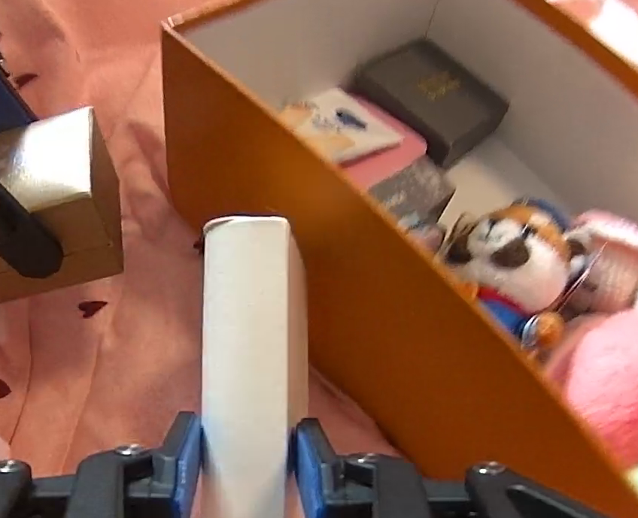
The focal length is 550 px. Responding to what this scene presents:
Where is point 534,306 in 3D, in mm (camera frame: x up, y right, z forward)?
(-20, 100, 249)

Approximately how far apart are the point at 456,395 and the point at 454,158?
0.614 feet

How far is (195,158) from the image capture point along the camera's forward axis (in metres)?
0.249

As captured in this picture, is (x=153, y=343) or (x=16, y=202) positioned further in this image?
(x=153, y=343)

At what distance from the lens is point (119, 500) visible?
0.256ft

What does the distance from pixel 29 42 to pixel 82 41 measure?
43 mm

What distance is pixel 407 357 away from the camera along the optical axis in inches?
8.10

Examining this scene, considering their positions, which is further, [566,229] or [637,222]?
[637,222]

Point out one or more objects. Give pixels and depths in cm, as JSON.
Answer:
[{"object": "orange box", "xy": [335, 279], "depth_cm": 21.5}, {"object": "long white carton", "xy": [253, 316], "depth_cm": 14.3}]

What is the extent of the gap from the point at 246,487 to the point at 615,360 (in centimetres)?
16.6

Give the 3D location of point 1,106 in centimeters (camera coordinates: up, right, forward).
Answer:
(6.5, -12.7, 19.9)

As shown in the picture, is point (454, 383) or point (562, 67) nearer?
point (454, 383)

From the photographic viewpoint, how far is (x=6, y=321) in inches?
9.36

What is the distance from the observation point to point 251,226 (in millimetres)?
153

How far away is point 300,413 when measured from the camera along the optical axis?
0.490 feet

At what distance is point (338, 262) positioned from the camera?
0.208 m

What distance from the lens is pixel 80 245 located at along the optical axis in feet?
0.634
